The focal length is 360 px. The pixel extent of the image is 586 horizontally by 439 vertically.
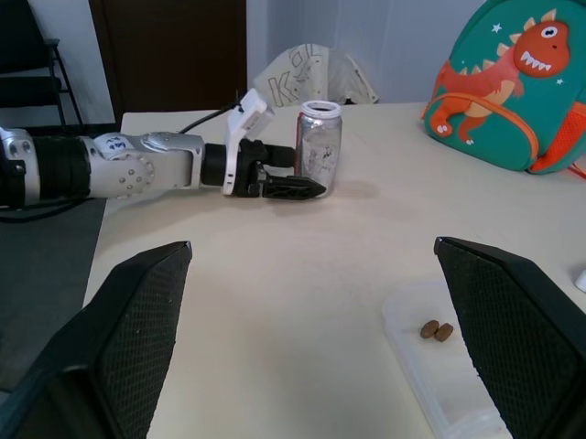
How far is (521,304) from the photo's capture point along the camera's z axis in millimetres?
67

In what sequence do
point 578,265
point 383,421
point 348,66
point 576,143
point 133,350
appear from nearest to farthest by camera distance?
point 133,350 < point 383,421 < point 578,265 < point 576,143 < point 348,66

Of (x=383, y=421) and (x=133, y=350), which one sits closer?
(x=133, y=350)

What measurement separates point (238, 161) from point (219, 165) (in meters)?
0.02

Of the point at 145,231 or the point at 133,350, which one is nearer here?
the point at 133,350

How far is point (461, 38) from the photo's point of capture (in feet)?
1.92

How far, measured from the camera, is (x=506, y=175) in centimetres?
52.2

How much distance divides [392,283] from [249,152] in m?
0.20

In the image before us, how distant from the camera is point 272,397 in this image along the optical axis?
9.07 inches

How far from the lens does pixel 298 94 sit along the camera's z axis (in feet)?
4.71

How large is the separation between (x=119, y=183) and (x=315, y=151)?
0.21 m

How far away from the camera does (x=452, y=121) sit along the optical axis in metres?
0.58

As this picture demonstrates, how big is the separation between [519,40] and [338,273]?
1.536 ft

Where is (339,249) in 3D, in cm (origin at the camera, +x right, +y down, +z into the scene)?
(5.2, 2.9, 36.0)

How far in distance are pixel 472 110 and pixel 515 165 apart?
0.11m

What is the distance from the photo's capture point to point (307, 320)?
0.28 meters

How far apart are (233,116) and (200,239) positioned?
138 millimetres

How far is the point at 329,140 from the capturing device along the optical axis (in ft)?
1.32

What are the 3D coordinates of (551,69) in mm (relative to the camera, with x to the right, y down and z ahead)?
(363, -208, 488)

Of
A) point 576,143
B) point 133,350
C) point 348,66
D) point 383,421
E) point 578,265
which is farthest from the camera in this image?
point 348,66

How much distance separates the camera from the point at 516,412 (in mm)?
67

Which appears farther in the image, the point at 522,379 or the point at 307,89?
the point at 307,89

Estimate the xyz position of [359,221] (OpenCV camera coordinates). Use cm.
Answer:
(8.0, 0.2, 40.2)
